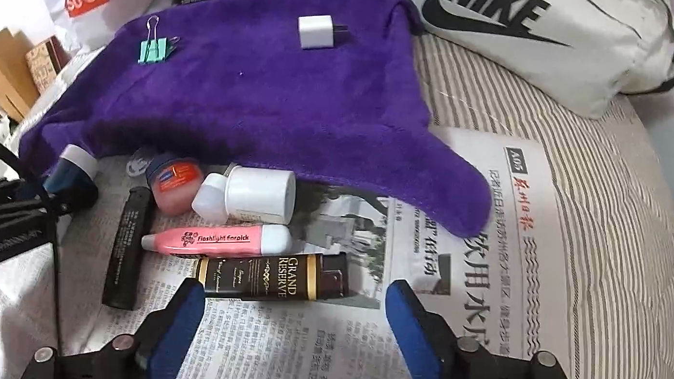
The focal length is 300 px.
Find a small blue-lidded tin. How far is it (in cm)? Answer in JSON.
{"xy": [173, 186], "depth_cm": 16.5}
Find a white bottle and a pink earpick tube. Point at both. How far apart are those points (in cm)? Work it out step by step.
White bottle: pixel (260, 196), depth ≈ 14.5 cm
Pink earpick tube: pixel (217, 240), depth ≈ 15.0 cm
Gap across the image ≈ 3.3 cm
Depth gap = 15.0 - 14.5 = 0.5 cm
Distance = sqrt(gap across the image^2 + depth gap^2) = sqrt(3.3^2 + 0.5^2) = 3.3 cm
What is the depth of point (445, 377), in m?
0.061
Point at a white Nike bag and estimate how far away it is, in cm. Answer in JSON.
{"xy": [507, 7], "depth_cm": 15.8}
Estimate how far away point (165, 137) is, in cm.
17.2
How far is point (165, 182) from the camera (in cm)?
16.6
